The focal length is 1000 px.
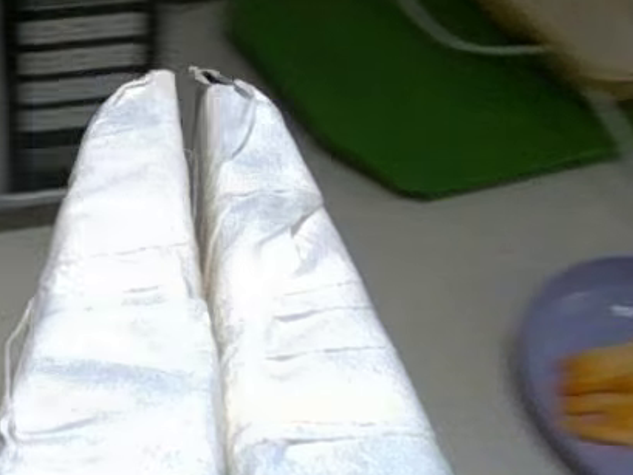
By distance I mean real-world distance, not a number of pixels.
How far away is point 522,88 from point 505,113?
0.035 meters

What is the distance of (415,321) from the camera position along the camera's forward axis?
0.608 m

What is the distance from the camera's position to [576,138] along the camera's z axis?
74.9cm

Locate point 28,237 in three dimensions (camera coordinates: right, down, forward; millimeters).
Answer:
(-178, 1, 602)

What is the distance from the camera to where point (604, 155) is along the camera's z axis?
74.0 cm

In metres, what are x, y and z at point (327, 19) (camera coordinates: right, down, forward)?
(0.007, -0.175, 0.811)

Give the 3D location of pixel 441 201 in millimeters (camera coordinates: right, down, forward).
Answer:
(77, -24, 681)

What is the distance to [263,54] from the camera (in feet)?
2.520

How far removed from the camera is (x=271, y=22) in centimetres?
79.8

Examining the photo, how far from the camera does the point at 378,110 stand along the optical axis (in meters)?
0.743

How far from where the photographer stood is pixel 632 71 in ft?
2.480

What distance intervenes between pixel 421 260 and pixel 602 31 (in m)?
0.261

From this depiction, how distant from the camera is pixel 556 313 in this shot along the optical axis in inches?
24.34

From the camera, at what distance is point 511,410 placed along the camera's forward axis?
575 millimetres
